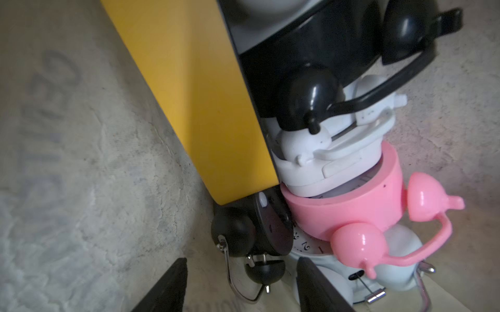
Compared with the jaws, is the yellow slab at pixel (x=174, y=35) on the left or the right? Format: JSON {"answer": "left"}
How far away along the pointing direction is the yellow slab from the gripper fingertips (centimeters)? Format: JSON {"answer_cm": 2.9}
